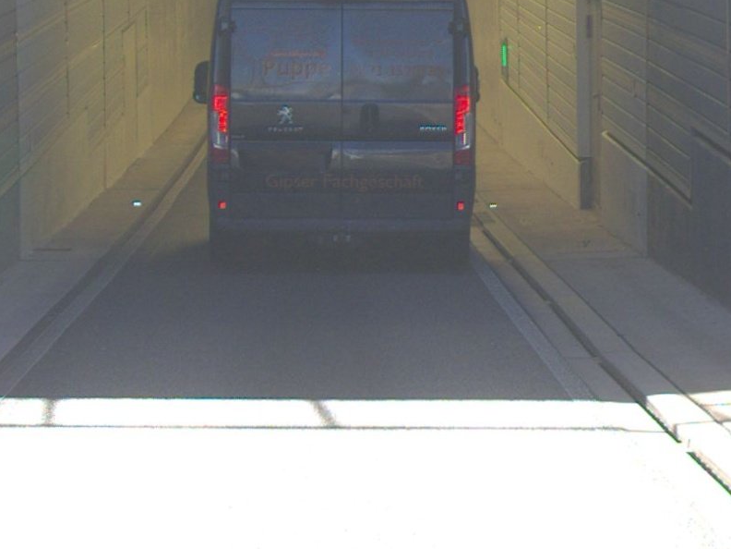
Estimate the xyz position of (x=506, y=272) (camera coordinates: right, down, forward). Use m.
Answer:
(1.04, -0.02, 23.42)

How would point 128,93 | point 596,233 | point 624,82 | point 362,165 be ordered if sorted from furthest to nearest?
point 128,93, point 624,82, point 596,233, point 362,165

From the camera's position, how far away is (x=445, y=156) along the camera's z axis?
2305 cm

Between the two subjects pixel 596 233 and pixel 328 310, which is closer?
pixel 328 310

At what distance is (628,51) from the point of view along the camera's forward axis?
30.8m

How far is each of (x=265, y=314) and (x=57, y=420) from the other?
5.71 m

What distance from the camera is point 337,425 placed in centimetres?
1379

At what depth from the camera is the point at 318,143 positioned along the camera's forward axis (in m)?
23.1

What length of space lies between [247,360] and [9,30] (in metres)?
5.58

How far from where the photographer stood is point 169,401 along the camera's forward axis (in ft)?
48.8

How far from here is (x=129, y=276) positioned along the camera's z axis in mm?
22671

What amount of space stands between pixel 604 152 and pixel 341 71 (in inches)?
341

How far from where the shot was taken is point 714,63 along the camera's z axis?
21801 mm

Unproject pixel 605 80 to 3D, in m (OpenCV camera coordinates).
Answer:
(2.35, -1.87, 30.82)

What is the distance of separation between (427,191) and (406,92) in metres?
0.73

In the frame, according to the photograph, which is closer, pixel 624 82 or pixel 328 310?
pixel 328 310

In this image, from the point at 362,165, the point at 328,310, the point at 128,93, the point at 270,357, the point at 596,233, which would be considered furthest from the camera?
the point at 128,93

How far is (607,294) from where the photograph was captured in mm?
21162

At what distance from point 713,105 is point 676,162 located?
2802mm

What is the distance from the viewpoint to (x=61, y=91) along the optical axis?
2595 centimetres

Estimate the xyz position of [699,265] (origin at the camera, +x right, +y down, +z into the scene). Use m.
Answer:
(2.44, -0.07, 23.08)

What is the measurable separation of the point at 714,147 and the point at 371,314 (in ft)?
11.4
